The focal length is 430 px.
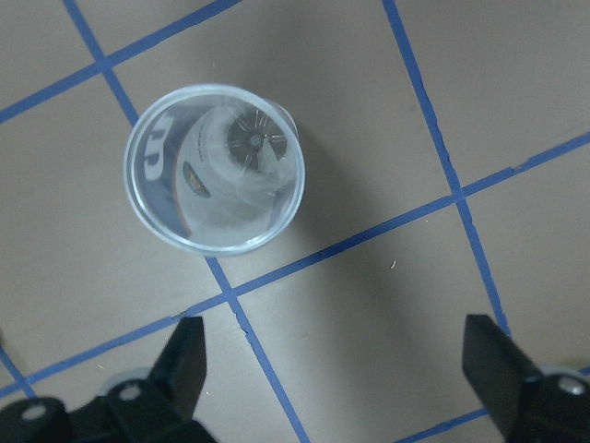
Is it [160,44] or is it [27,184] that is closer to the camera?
[160,44]

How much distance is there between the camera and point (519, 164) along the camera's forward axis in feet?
1.322

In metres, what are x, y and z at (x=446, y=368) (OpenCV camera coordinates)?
(0.152, 0.157, 0.453)

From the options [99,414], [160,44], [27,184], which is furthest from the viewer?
[27,184]

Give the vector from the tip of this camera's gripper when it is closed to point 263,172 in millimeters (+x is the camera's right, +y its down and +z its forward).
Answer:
(-48, -83, 238)

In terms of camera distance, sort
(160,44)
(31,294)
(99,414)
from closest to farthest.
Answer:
(99,414) → (160,44) → (31,294)

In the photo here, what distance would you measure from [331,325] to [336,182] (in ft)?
0.480

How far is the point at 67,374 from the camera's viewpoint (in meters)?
0.443

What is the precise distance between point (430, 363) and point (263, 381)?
0.176 meters

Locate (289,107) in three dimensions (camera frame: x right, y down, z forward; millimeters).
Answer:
(-12, -100, 385)

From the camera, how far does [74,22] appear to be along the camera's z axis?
0.362m

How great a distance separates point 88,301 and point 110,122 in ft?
0.579

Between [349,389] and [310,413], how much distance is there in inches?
1.98

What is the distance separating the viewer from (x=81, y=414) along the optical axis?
0.099 m

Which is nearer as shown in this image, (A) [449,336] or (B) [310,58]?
(B) [310,58]

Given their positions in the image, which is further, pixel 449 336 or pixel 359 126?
pixel 449 336

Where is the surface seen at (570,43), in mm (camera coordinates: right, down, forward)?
(235, -155, 377)

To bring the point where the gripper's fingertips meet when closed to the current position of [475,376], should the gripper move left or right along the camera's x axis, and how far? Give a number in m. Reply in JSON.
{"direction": "right", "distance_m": 0.042}

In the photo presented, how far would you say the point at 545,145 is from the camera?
39.9cm

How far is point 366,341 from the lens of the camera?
443 mm

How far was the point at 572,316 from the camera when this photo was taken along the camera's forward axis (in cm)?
44.3

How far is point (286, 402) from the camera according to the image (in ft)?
1.503

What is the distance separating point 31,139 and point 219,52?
186 millimetres

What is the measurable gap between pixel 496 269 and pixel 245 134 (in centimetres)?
27.7

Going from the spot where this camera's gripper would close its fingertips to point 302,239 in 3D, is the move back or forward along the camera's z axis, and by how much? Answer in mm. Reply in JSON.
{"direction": "forward", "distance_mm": 255}

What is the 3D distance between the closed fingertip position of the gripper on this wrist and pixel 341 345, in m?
0.300

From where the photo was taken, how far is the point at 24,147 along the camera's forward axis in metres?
0.386
